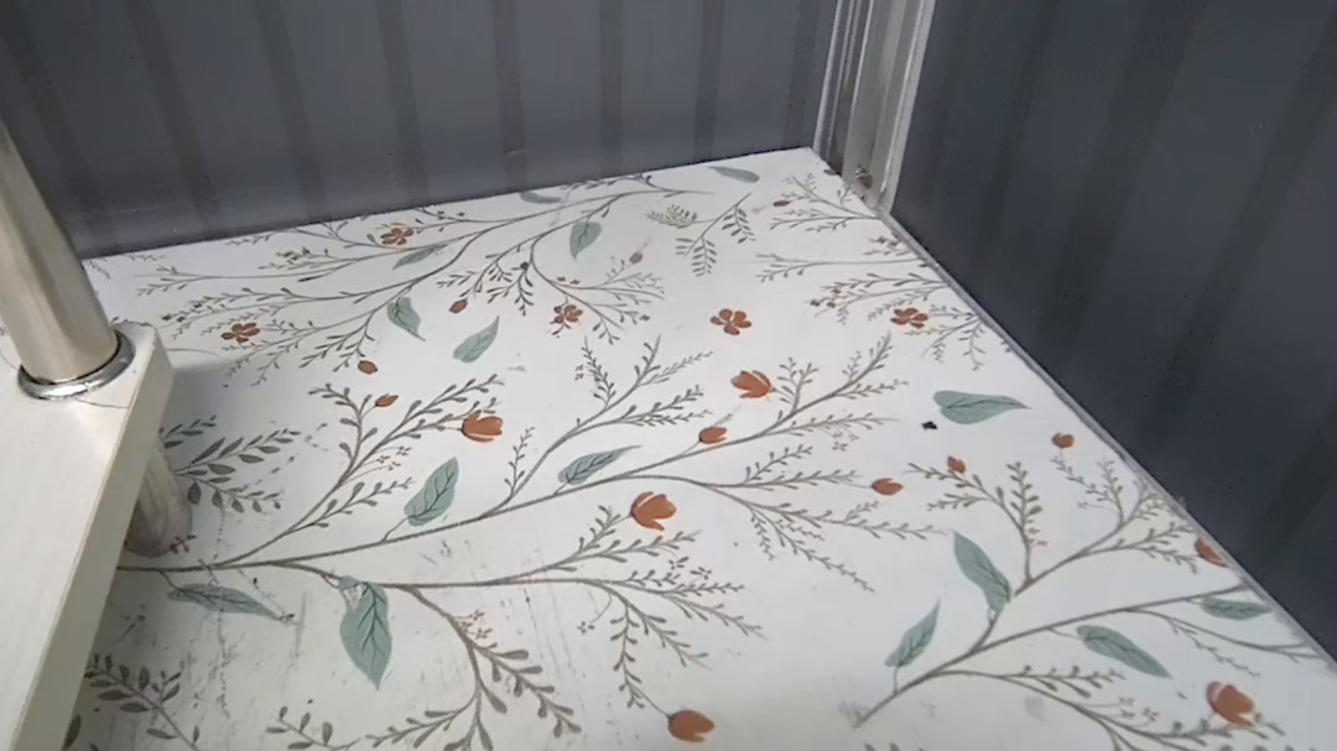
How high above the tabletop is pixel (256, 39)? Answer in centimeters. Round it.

It's 8 centimetres up.

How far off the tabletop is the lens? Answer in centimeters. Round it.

The camera is at 21 centimetres.

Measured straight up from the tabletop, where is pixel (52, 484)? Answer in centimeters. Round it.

Its height is 6 centimetres.

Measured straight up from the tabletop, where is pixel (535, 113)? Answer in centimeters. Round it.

It's 2 centimetres up.

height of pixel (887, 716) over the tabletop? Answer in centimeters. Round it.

It's 0 centimetres up.

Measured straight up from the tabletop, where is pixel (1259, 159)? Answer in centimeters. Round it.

It's 8 centimetres up.

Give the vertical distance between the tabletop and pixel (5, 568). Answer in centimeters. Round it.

Its height is 7 centimetres.

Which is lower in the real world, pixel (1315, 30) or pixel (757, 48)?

Pixel (757, 48) is lower.

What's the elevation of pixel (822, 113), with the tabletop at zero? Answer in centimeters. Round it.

Its height is 0 centimetres.

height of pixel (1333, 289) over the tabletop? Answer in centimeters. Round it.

It's 6 centimetres up.

